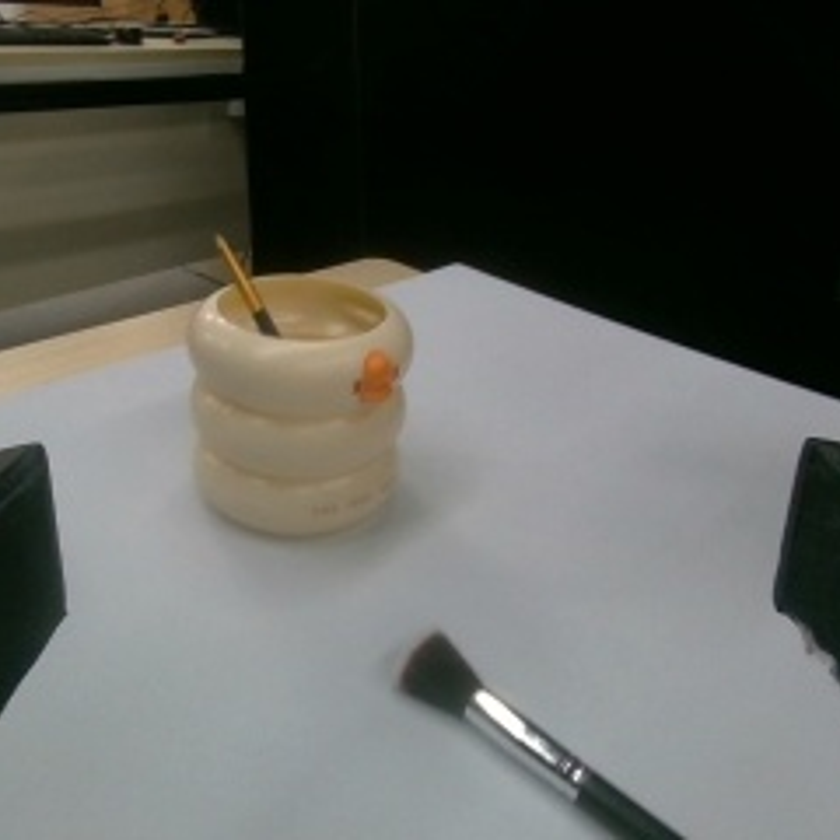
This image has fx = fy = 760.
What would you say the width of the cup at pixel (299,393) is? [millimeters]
96 millimeters
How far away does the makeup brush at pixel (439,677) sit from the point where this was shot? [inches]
10.7 inches
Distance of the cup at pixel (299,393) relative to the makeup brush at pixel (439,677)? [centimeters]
12.2 centimeters
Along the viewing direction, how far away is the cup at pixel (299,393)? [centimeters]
31.0 centimeters
